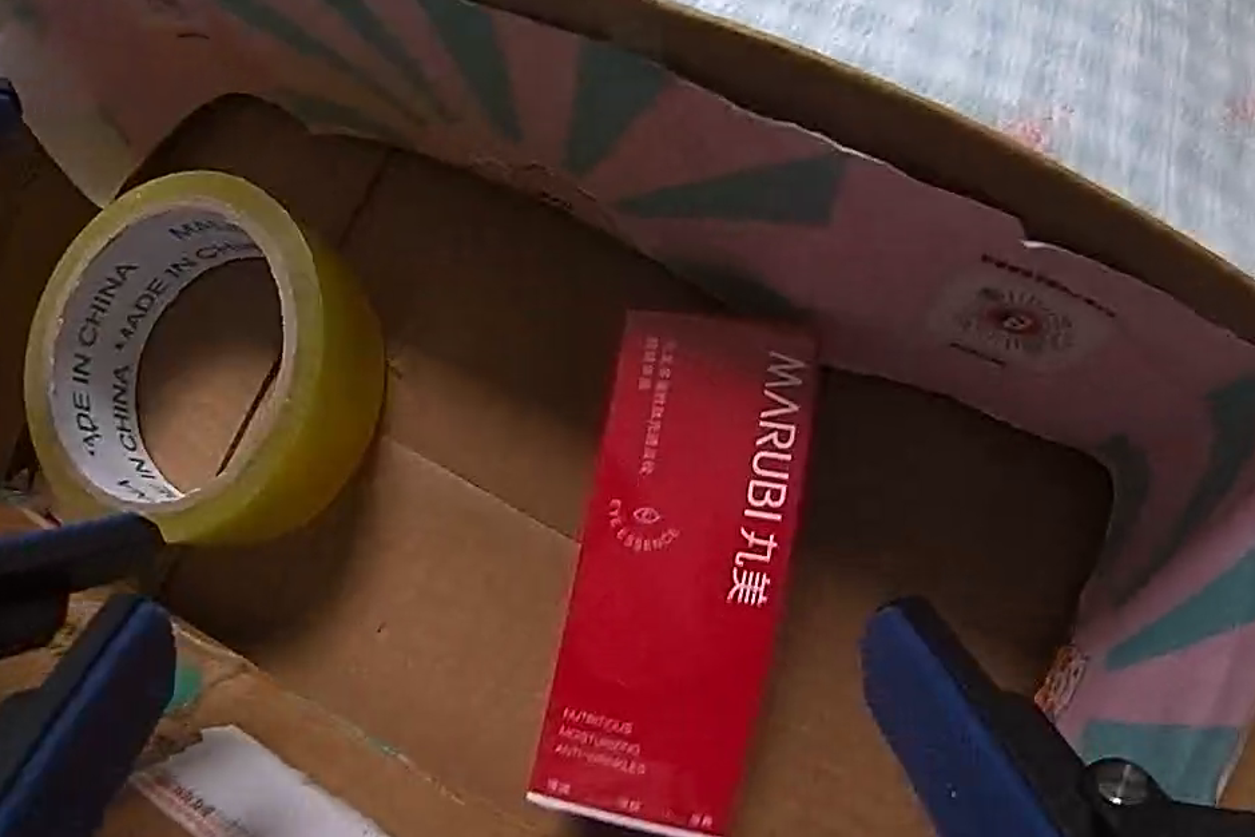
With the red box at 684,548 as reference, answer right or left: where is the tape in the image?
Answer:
left
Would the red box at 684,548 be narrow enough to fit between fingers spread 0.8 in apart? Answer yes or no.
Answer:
no
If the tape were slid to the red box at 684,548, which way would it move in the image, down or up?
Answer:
down
